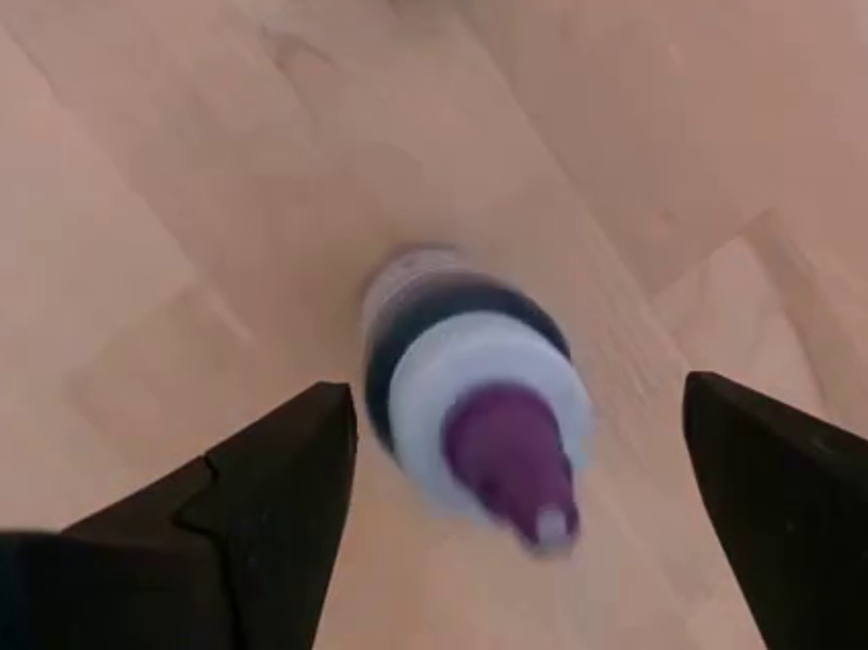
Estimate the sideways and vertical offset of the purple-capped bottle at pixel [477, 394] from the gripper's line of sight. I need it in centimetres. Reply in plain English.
Move the gripper 0.8 cm to the left and 0.7 cm up.
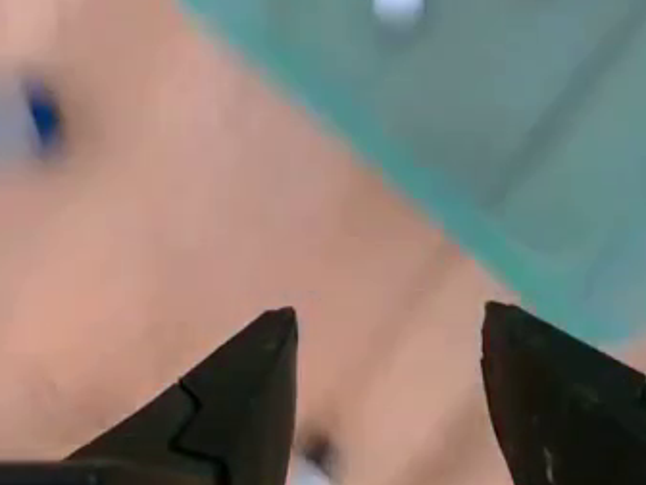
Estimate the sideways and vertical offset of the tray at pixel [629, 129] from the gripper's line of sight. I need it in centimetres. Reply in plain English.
Move the gripper 11.1 cm to the right and 0.2 cm up.
